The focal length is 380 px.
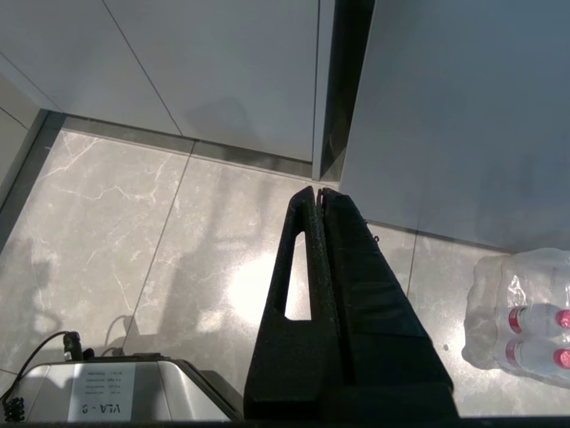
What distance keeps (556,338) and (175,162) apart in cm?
89.3

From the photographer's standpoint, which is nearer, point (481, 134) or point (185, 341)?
point (481, 134)

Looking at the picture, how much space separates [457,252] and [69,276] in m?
0.907

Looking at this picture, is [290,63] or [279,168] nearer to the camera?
[290,63]

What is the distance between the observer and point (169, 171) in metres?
0.969

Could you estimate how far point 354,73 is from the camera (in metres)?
0.607

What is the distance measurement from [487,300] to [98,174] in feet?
3.227

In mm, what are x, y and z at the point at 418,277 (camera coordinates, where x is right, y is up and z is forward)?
(306, -144, 867)

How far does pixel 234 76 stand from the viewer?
2.092 feet

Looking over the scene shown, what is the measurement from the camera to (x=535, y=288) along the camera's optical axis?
29.73 inches

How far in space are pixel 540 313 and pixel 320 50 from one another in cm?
63.8

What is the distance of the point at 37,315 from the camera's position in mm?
881

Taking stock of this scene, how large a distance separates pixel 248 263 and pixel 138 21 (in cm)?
53.1

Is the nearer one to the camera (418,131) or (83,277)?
(418,131)

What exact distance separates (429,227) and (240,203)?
1.447ft

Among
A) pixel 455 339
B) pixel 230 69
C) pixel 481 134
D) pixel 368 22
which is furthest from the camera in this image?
pixel 455 339

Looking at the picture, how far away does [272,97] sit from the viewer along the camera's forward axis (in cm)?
66.7

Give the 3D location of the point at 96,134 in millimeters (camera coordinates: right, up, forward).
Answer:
(-495, 209, 1010)

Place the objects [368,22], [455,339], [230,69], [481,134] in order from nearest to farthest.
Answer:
[368,22], [481,134], [230,69], [455,339]

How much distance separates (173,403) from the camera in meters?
0.605

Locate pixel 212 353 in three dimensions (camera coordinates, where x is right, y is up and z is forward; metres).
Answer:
(-0.158, -0.305, 0.839)

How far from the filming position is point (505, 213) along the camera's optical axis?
677 mm

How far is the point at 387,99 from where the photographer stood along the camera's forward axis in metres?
0.476
